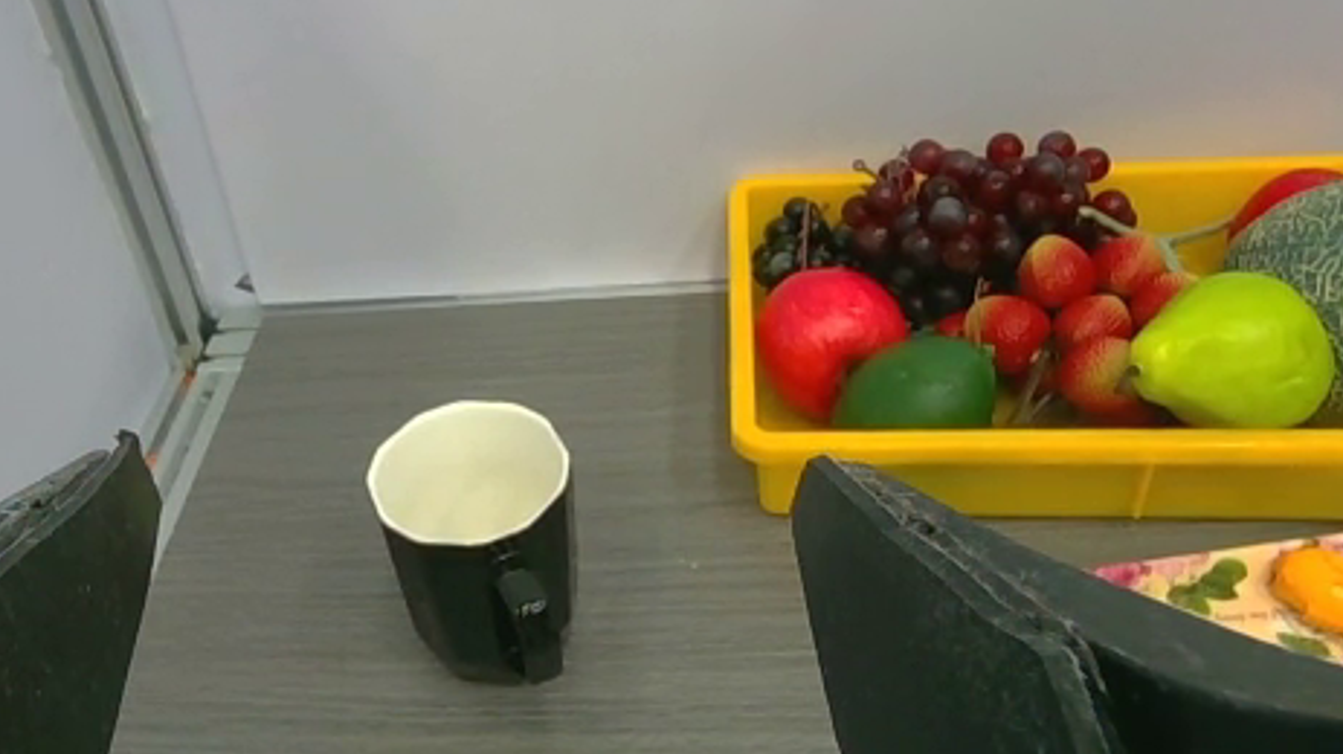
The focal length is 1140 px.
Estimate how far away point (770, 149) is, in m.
0.695
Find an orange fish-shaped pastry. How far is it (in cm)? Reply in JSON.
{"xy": [1332, 590], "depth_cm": 47.1}
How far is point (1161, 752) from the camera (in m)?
0.071
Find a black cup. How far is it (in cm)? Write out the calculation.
Position in the image: (468, 485)
Opposite edges: (471, 401), (471, 677)
Size in the image = 677 - 401 = 276 px
Real size: about 12.0 cm
Depth = focal length * real size / size in the image = 1140 * 12.0 / 276 = 49.6 cm
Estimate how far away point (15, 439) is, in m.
0.612
